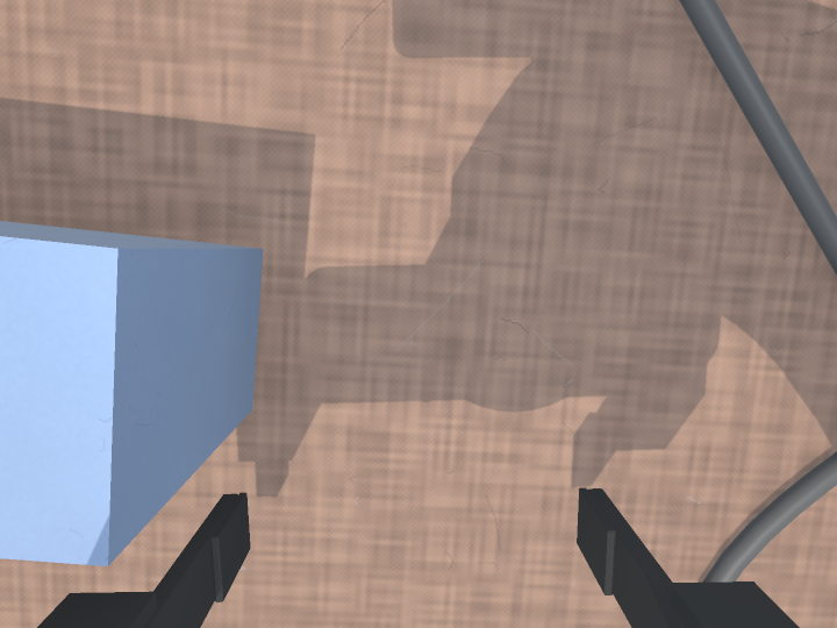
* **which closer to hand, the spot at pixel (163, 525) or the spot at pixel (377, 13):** The spot at pixel (163, 525).
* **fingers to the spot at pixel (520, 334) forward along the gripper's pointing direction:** 17 millimeters.
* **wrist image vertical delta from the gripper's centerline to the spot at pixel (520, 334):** Up 42 millimeters.
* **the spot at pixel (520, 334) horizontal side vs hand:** Right.
